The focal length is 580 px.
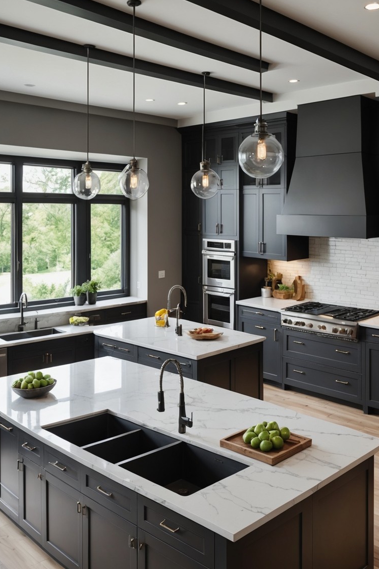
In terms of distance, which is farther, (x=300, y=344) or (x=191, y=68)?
(x=300, y=344)

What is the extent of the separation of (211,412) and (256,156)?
153cm

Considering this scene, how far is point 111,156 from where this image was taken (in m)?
7.46

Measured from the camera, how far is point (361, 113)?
5958 mm

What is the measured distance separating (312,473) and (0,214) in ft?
17.5

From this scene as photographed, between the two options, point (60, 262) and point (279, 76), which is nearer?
point (279, 76)

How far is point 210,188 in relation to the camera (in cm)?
484

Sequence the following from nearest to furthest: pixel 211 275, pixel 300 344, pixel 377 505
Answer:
pixel 377 505
pixel 300 344
pixel 211 275

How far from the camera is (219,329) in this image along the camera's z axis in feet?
18.8

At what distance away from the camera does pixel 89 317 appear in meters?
7.31

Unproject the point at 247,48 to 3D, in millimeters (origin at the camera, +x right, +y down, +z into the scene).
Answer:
(475, -1921, 4820)

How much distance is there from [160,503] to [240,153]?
1.86 metres

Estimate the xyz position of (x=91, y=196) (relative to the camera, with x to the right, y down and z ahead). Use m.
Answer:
(-0.76, -0.68, 4.54)

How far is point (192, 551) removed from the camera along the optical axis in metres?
2.37

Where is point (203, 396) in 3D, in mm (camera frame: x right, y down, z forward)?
(92, 755, 3858)

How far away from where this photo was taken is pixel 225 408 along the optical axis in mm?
3571

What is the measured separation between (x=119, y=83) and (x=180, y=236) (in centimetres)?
288

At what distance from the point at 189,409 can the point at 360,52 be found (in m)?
3.41

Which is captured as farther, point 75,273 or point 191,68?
point 75,273

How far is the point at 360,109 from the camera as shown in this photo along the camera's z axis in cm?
594

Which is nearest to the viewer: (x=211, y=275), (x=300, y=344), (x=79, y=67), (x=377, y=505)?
(x=377, y=505)

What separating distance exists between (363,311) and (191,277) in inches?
104

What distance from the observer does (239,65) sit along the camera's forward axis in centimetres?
501
